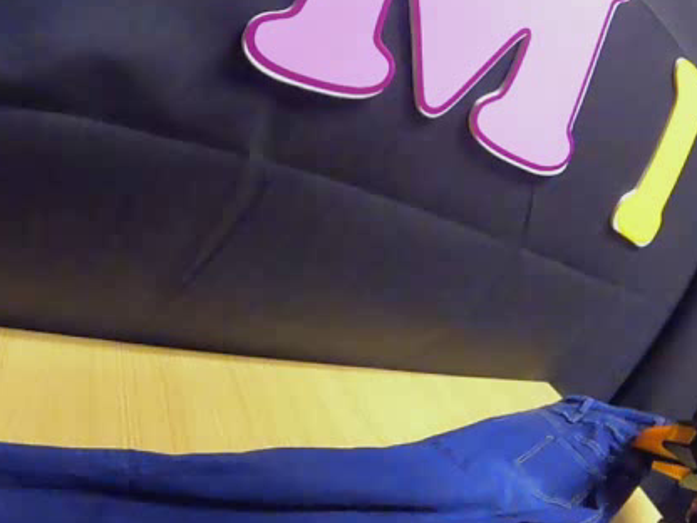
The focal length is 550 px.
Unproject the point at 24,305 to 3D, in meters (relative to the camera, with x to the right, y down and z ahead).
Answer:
(-0.290, 0.042, 0.418)

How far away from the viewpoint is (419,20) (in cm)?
37.5

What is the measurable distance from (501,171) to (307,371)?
1.057 ft

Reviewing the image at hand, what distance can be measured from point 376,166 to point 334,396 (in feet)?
0.934

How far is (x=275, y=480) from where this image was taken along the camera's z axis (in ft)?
1.277

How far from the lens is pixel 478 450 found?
0.557 metres

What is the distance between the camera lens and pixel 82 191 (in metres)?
0.360

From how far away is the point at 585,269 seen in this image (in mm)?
644

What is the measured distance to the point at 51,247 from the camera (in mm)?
384

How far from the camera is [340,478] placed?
0.419 metres

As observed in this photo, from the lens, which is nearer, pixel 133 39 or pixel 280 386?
pixel 133 39

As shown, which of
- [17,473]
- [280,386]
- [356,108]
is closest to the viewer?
[17,473]

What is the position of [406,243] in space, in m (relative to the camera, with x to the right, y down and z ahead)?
(0.056, -0.019, 0.511)

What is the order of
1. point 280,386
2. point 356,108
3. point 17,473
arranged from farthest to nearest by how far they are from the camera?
1. point 280,386
2. point 356,108
3. point 17,473

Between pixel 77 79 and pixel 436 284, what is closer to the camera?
pixel 77 79

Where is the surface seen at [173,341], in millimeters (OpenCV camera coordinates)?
(-174, 91, 511)

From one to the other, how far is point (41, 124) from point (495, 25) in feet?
1.205

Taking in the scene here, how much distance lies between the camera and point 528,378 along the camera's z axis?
782 millimetres

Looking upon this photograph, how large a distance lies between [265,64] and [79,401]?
1.147 feet

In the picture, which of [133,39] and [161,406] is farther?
[161,406]

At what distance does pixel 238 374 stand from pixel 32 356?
0.701 feet

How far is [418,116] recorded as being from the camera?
42.5 centimetres

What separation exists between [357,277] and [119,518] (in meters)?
0.325
